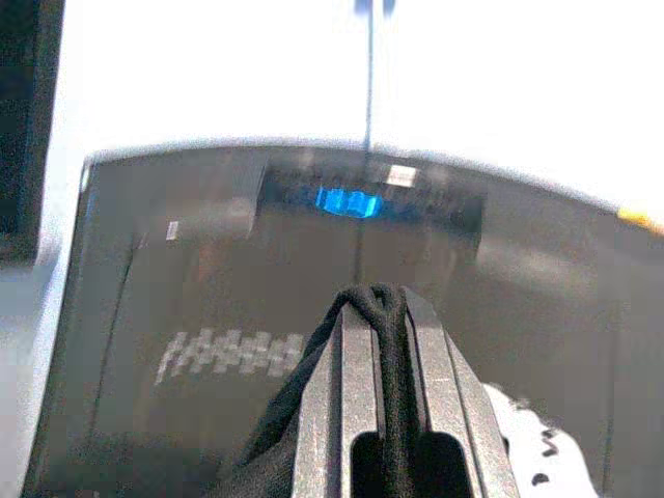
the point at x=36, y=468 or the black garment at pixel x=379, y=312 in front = black garment at pixel x=379, y=312
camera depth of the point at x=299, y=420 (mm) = 69
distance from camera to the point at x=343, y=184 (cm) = 28.1
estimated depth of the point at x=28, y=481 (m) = 0.287
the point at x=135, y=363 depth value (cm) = 29.0
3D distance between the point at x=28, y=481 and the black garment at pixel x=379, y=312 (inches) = 13.0
